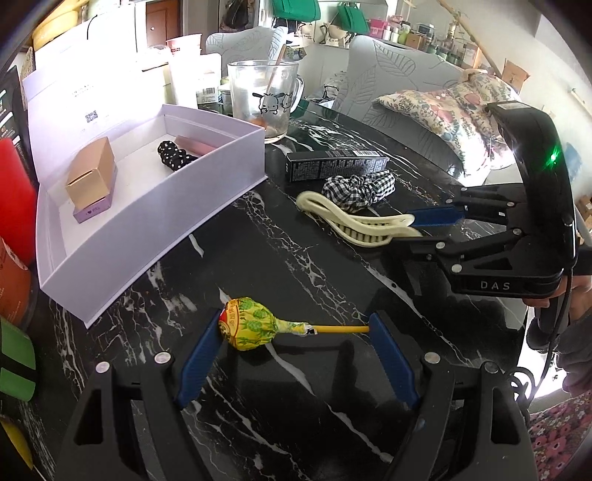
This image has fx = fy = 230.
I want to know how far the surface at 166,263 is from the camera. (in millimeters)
157 mm
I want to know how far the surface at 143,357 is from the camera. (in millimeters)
113 mm
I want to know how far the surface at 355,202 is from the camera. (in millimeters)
186 mm
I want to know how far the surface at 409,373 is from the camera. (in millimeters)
65 mm
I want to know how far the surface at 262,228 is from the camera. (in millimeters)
185 mm
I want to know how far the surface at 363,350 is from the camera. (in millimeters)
131 mm
